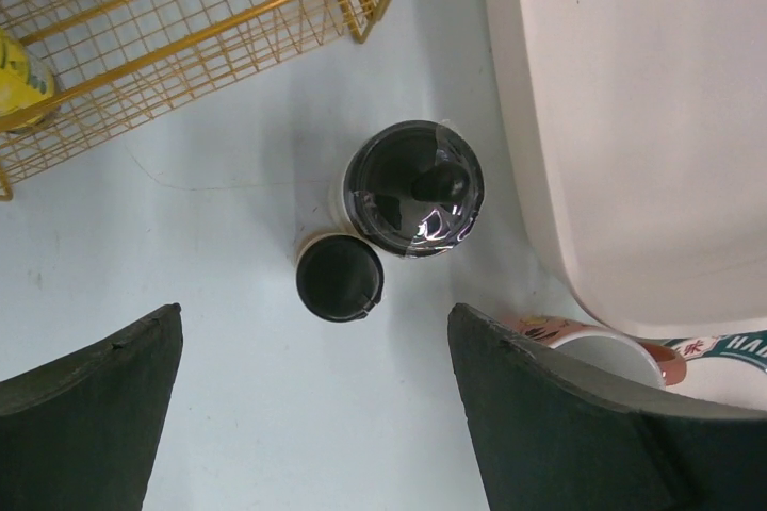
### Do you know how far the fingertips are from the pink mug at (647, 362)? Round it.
19 centimetres

